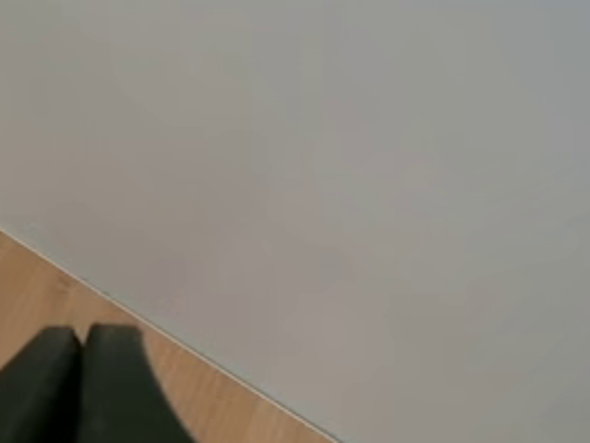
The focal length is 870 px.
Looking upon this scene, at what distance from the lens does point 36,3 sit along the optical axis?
34.7 cm

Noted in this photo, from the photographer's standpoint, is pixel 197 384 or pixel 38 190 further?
pixel 197 384

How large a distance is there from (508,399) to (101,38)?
9.94 inches

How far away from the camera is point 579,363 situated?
1.295ft

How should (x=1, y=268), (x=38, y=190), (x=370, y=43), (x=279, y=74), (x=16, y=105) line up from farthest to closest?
(x=1, y=268), (x=38, y=190), (x=16, y=105), (x=279, y=74), (x=370, y=43)

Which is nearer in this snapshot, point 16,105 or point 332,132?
point 332,132

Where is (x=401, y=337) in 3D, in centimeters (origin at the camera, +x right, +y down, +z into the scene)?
(4.9, 5.3, 42.5)

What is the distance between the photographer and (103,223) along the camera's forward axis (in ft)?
1.465

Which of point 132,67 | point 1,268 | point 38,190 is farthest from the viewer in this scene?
point 1,268

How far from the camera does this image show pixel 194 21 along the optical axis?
0.326m

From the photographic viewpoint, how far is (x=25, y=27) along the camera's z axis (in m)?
0.360

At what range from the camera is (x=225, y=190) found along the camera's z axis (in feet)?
1.287

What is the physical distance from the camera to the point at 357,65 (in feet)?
1.036

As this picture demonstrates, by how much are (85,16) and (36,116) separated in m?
0.078

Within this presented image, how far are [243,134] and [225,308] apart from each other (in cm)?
12.9

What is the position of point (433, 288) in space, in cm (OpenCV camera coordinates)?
(5.9, 2.8, 39.2)

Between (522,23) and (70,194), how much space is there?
0.823 feet

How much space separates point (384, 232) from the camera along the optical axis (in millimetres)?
376

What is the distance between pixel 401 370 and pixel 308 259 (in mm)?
81

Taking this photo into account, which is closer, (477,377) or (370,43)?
(370,43)

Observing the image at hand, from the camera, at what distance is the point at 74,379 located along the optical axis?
0.337 feet

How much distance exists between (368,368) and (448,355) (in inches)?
1.89

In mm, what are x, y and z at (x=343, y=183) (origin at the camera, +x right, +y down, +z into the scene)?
(19, -16, 363)
